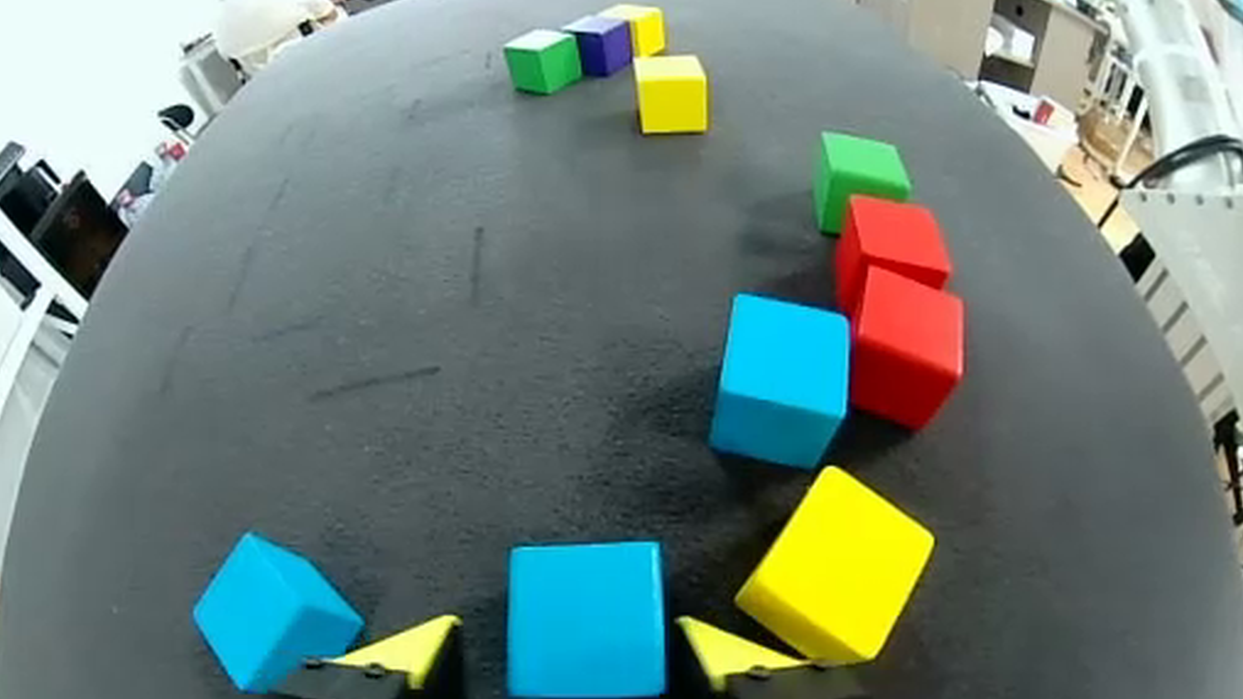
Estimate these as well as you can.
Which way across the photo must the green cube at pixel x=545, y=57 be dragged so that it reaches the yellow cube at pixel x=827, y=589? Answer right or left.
right
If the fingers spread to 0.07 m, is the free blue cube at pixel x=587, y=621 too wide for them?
no
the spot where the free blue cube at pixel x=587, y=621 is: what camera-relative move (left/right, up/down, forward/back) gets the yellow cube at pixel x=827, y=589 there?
left 0.047 m; down 0.005 m; forward 0.005 m
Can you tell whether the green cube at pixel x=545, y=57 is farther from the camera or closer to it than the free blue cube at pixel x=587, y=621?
farther
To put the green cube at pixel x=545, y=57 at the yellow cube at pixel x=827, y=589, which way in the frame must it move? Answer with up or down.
down
